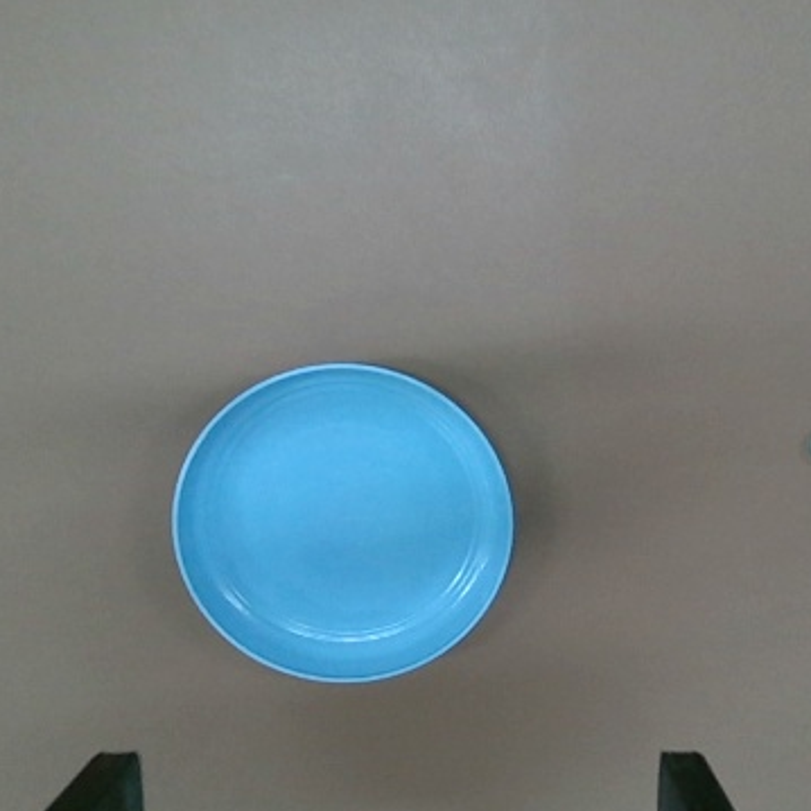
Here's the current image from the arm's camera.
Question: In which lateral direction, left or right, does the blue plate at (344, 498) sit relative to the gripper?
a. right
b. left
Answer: b

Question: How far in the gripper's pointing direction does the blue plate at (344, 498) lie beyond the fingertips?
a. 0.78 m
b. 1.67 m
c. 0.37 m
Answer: c

